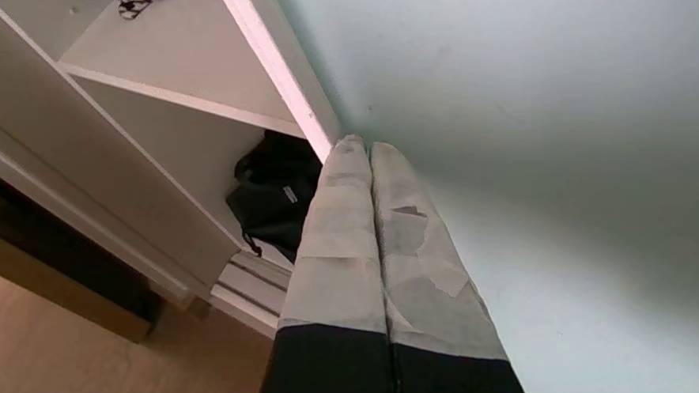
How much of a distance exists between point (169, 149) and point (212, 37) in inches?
11.21

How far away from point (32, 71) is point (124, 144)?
0.155 m

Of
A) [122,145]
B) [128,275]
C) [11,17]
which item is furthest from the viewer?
[128,275]

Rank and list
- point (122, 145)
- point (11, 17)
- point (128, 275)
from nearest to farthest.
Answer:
point (11, 17) → point (122, 145) → point (128, 275)

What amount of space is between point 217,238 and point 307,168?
0.205m

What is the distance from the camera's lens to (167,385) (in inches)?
35.12

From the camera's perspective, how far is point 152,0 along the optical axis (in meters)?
0.534

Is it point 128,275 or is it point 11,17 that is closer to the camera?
point 11,17

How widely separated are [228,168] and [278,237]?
138mm

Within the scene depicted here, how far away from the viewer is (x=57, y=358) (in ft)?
3.237

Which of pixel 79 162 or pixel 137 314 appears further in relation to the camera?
pixel 137 314

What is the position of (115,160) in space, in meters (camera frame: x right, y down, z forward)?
(-0.324, -0.049, 0.676)

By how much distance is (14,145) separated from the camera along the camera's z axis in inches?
22.45

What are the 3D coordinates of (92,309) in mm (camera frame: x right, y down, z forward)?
(-436, 191, 832)

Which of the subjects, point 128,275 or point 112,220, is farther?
point 128,275

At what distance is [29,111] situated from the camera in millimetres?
565

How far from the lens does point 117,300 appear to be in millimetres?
897

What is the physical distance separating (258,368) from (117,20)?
0.594 metres

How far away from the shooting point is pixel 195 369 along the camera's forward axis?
2.934 ft

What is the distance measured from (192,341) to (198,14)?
637 mm

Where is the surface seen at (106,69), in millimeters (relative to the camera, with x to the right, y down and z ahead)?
(-254, -133, 508)

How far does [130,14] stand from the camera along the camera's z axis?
0.537 meters

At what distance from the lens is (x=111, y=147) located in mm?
665
